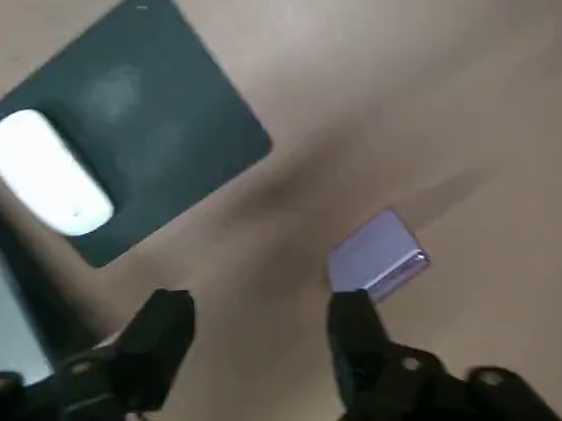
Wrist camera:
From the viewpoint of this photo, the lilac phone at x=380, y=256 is 30.3 cm away.
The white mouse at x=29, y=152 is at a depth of 31.5 cm.
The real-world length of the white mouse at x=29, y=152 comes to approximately 11.2 cm.
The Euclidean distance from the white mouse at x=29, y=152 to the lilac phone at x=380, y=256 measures 29.0 cm.
